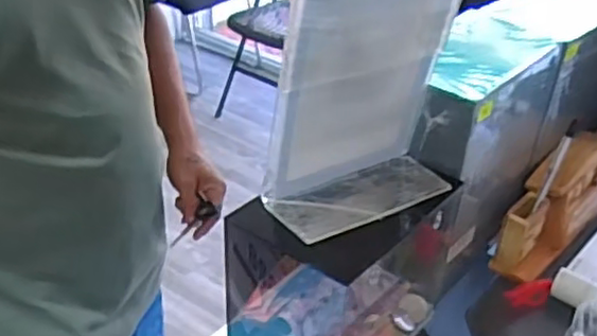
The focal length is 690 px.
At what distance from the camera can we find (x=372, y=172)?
0.500 m

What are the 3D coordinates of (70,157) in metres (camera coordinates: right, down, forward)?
(-0.248, -0.009, 0.780)

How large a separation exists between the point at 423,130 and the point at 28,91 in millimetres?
424

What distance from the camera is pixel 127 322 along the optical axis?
3.111 ft

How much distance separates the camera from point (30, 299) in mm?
822

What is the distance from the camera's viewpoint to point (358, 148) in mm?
488

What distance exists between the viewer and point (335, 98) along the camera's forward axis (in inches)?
17.34

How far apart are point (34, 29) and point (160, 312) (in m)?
0.525

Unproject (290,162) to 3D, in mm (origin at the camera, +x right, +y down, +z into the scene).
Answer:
(-5, -3, 455)

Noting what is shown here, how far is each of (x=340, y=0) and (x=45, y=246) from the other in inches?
22.88

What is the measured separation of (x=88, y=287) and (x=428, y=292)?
18.41 inches

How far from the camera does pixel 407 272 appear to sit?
570 mm

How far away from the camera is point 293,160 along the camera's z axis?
455 millimetres

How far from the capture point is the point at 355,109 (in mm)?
460

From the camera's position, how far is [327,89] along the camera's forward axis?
430 mm

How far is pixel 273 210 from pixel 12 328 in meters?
0.502

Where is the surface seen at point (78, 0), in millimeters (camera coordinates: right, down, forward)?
(-226, -171, 760)

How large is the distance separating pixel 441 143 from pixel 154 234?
0.539 meters
